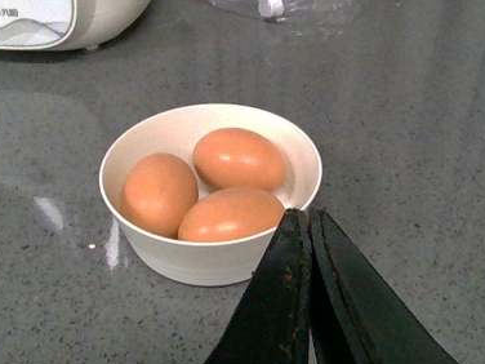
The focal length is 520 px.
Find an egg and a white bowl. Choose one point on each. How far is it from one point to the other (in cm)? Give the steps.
Egg: at (160, 189), depth: about 27.0 cm
White bowl: at (214, 263), depth: about 24.2 cm
Gap across the image: about 4.3 cm
Depth gap = 27.0 - 24.2 = 2.8 cm
Total distance = sqrt(gap across the image^2 + depth gap^2) = sqrt(4.3^2 + 2.8^2) = 5.1 cm
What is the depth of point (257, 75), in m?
0.466
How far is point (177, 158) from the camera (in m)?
0.295
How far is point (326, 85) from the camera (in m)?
0.451
